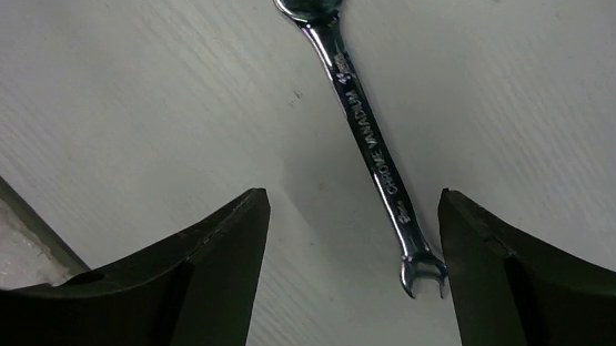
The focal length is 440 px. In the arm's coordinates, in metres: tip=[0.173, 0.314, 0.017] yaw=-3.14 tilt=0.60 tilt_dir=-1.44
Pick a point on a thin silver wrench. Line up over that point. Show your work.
Thin silver wrench: pixel (355, 112)
Spot straight below the gripper: (355, 184)
Gap right in the image ≈ 0.001 m
Gap up in the image ≈ 0.028 m
Image right, in the arm's axes = (cos(yaw), sin(yaw)) = (cos(-3.14), sin(-3.14)) = (-1.000, -0.002)
Image up, in the arm's axes = (-sin(yaw), cos(yaw)) = (0.002, -1.000)
Move = gap right × image right + gap up × image up = 0.001 × (-1.000, -0.002) + 0.028 × (0.002, -1.000) = (-0.001, -0.028) m
Goal = tip + move = (0.173, 0.314) + (-0.001, -0.028) = (0.172, 0.286) m
Length of the move = √((-0.001)² + (-0.028)²) = 0.028 m
Lined up before moving (within 0.02 m)? 0.028 ≥ 0.02, so no
